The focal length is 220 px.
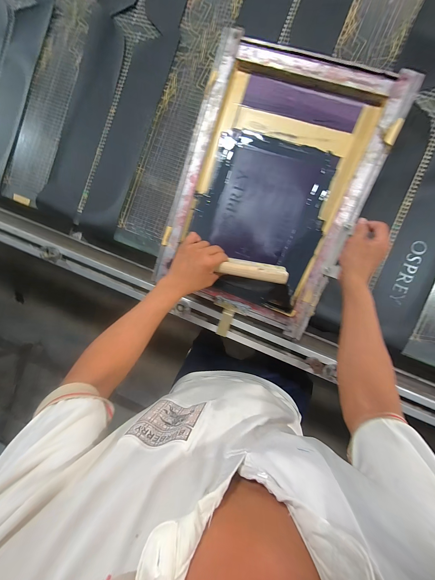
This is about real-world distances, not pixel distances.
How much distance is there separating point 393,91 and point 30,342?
2227mm

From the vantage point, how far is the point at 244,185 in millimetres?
522

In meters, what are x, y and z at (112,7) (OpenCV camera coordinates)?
(-0.285, -0.766, 0.596)

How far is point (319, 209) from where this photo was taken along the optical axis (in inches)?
19.49

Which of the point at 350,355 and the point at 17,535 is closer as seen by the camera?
the point at 17,535

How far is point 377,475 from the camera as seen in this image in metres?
0.239

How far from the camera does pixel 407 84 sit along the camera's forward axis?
1.332ft

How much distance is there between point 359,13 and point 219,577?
3.171ft

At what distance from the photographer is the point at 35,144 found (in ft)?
2.140

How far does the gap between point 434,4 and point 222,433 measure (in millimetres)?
966

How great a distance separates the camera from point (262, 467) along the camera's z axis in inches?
9.05

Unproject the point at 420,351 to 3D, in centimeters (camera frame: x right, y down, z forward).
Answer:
(47.5, 14.5, 50.0)

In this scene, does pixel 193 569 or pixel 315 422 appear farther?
pixel 315 422

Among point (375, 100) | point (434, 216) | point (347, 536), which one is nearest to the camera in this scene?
point (347, 536)

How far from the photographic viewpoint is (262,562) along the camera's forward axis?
0.154m

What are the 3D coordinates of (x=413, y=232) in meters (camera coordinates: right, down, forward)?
(0.469, -0.137, 0.514)

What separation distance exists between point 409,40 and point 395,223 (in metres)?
0.407

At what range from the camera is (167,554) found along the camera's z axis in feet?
0.458

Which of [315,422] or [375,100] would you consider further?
[315,422]

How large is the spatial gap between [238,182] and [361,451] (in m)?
0.546

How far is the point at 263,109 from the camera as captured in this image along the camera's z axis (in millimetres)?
486

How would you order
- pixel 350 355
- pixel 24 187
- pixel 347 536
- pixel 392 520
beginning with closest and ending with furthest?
1. pixel 347 536
2. pixel 392 520
3. pixel 350 355
4. pixel 24 187

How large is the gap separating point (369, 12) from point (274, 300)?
697 mm
